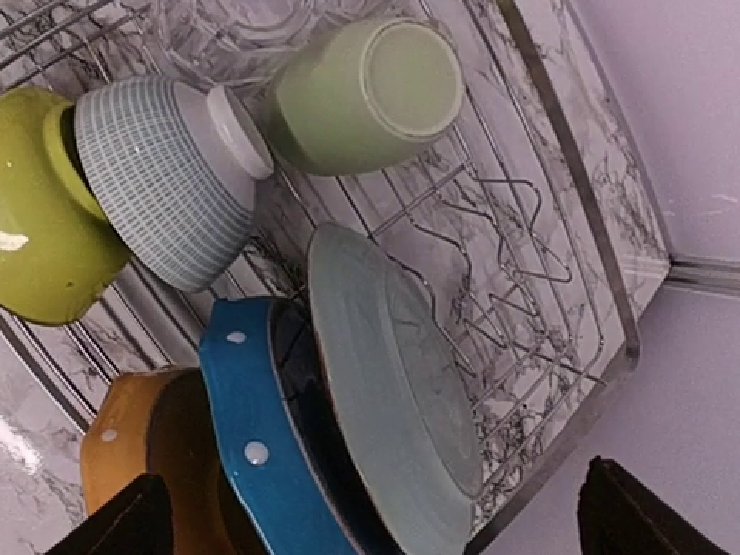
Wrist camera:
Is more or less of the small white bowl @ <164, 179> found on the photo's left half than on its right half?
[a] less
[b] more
b
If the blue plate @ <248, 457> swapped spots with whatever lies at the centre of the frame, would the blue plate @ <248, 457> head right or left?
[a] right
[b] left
a
